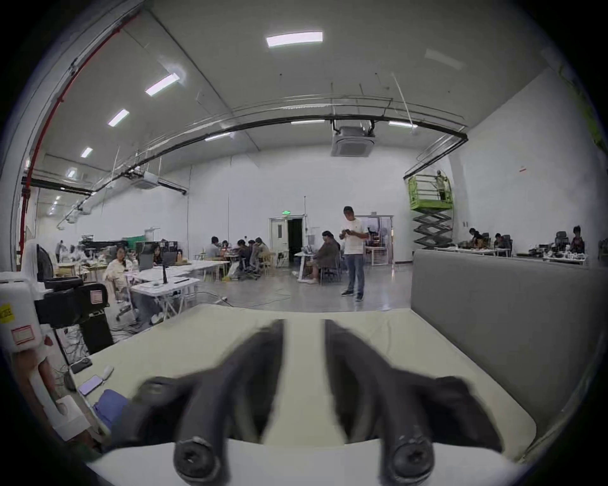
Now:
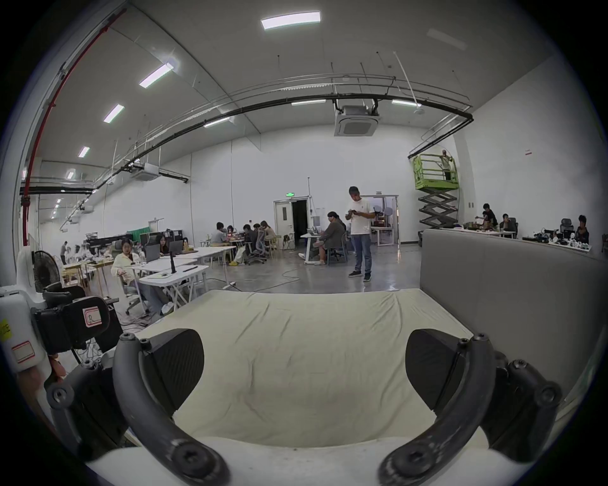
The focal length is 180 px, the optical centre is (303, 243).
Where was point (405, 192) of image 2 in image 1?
[400, 212]
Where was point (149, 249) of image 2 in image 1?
[143, 258]
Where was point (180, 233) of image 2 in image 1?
[175, 244]
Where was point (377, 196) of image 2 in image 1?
[372, 217]
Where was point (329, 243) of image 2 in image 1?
[322, 262]
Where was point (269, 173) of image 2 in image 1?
[266, 191]
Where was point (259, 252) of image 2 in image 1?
[252, 269]
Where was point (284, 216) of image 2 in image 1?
[279, 234]
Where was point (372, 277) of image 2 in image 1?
[365, 297]
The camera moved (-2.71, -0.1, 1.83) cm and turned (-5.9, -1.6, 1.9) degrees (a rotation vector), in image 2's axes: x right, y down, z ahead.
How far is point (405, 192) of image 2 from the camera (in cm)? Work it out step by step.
Match in image 1: (400, 212)
Lens distortion: too large to triangulate
Depth: about 659.1 cm
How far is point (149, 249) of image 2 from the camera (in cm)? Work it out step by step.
Match in image 1: (143, 258)
Lens distortion: too large to triangulate
Depth: about 192.1 cm
